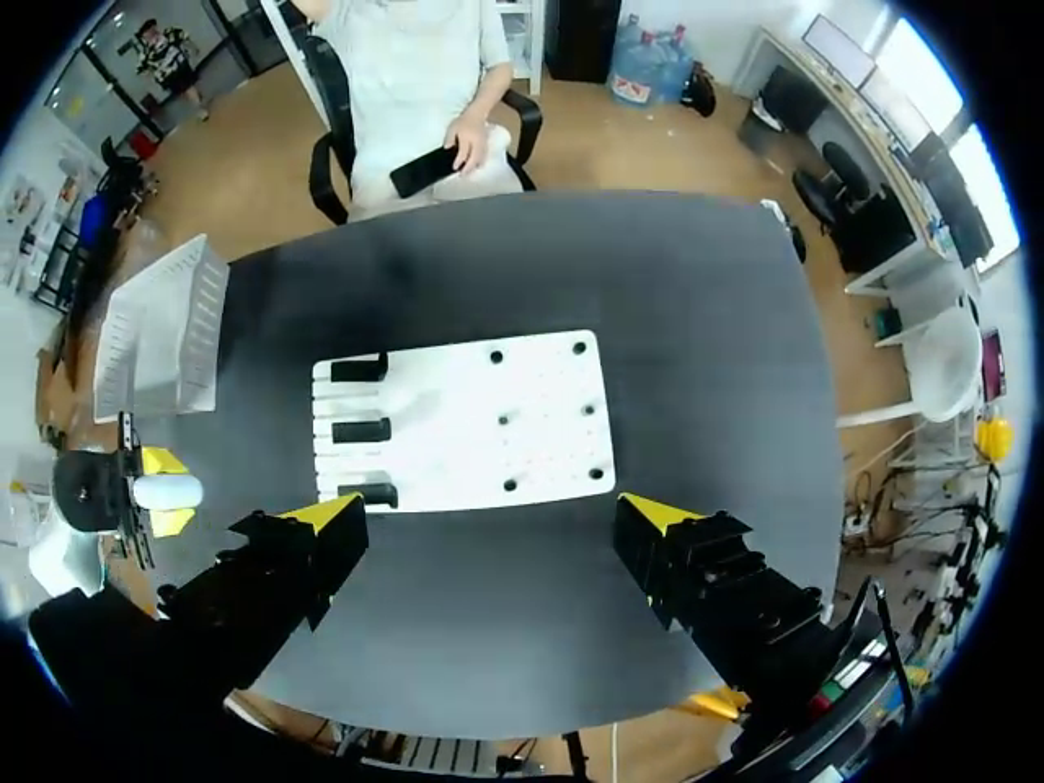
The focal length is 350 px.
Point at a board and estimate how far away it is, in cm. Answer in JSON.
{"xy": [475, 410], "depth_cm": 32.3}
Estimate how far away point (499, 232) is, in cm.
36.6
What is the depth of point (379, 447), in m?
0.318
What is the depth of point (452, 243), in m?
0.365
